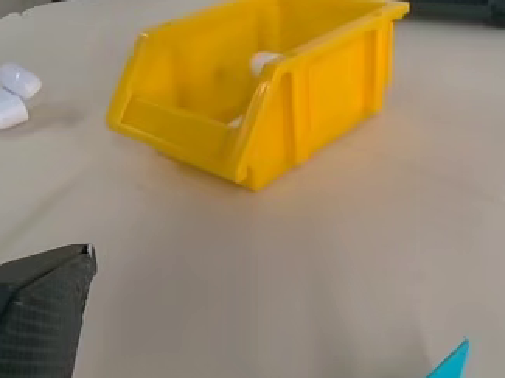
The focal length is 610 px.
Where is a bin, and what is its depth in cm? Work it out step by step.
Pixel: (167, 109)
Edges: (136, 47), (380, 109)
Size in the image = sqrt((380 - 136)^2 + (109 - 47)^2) = 252 px
True size: about 17.8 cm
Depth = focal length * true size / size in the image = 610 * 17.8 / 252 = 43.1 cm
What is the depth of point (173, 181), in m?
0.41
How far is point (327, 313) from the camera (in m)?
0.29
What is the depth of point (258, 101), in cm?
35.2
